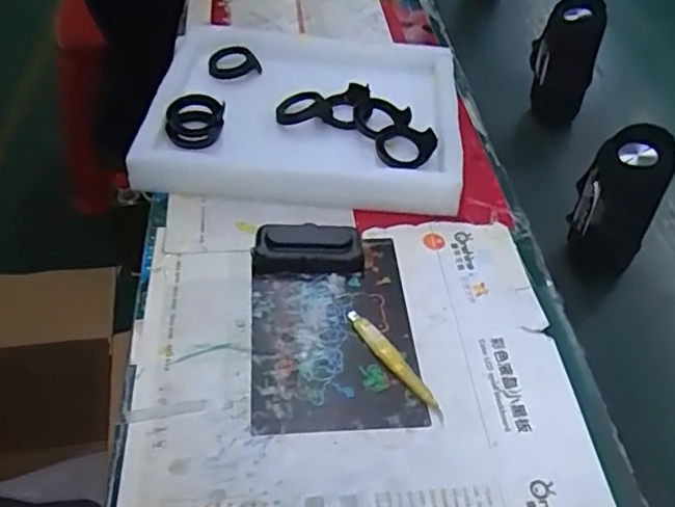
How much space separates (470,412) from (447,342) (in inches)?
2.90

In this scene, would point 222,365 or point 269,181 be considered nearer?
point 222,365

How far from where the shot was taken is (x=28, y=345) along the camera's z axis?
1038 mm

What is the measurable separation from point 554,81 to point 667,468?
1.644 feet

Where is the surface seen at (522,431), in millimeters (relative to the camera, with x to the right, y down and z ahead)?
(151, 145, 516)

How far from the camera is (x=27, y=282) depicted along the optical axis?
113.8 centimetres

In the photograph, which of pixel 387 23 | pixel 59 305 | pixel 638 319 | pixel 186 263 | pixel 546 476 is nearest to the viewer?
pixel 546 476

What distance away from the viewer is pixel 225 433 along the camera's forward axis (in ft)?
1.642

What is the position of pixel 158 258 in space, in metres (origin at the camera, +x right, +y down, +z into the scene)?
(-0.178, 0.005, 0.629)

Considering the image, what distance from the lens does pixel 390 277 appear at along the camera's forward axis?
62.4 centimetres

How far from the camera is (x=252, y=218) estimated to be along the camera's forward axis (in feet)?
2.235

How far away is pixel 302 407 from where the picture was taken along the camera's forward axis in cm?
52.2

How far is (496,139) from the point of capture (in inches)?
34.31

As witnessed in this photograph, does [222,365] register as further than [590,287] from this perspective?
No

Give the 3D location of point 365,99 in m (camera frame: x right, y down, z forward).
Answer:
(0.034, -0.189, 0.776)

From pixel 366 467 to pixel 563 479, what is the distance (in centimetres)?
15.2

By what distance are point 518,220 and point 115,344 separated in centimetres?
69.7

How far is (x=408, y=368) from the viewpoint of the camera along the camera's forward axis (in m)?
0.544

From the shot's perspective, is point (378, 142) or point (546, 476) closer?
point (546, 476)

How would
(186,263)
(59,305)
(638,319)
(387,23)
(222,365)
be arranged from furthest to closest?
(59,305) > (387,23) > (638,319) > (186,263) > (222,365)

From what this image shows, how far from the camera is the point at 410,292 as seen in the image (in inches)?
24.10

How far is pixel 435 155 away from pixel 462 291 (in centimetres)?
16.5

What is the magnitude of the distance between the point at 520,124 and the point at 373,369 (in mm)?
472
